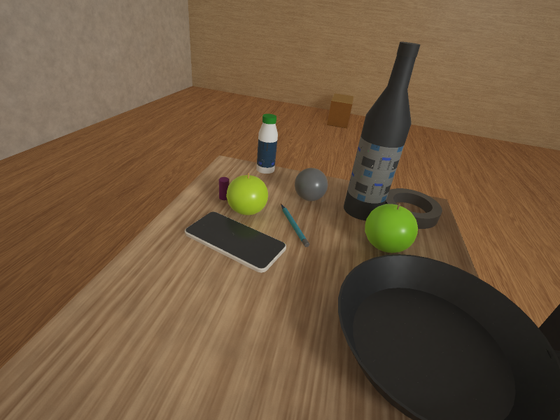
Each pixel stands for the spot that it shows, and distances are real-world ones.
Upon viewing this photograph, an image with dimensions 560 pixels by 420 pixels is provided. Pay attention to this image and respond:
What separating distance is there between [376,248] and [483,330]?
186mm

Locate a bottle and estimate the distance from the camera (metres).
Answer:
(267,145), 0.695 metres

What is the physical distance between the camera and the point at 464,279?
445mm

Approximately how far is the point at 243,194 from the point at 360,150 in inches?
8.67

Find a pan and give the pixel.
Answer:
(446,343)

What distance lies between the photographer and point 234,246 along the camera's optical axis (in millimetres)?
501

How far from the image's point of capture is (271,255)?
490mm

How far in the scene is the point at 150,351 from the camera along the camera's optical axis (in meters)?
0.35

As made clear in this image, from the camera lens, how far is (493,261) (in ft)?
5.64

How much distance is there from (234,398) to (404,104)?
471 millimetres

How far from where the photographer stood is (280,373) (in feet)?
1.14

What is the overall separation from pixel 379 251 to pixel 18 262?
1.58m

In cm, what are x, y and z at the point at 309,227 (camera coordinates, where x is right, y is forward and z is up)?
(5.3, 57.6, -3.1)

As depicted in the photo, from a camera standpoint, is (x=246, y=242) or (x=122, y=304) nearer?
(x=122, y=304)

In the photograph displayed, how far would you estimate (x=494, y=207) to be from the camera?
2225 millimetres

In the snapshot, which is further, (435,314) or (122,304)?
(435,314)

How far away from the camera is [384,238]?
49.8 cm

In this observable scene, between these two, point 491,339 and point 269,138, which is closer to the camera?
point 491,339

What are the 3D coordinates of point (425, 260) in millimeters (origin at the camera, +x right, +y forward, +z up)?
(211, 463, -74)

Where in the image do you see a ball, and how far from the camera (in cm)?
(311,184), 60.8 cm
